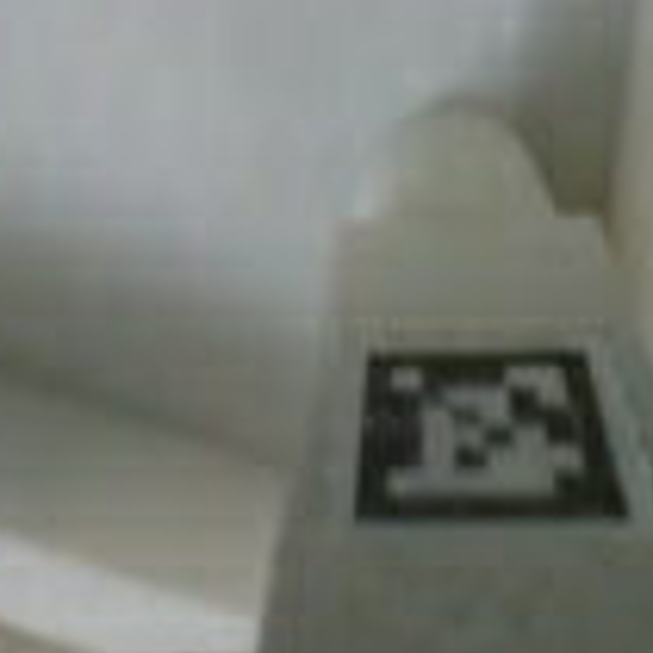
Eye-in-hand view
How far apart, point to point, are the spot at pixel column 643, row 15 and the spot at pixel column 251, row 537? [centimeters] Estimated: 6.5 centimeters.
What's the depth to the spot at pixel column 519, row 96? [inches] The spot at pixel column 519, row 96 sits about 5.2 inches away.
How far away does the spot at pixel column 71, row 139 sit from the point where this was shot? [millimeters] It's 140 millimeters away.
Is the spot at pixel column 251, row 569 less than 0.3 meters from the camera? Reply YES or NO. YES.
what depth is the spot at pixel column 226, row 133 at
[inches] Depth: 5.4 inches.
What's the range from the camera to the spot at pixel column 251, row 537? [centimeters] Close to 13.3 centimeters.
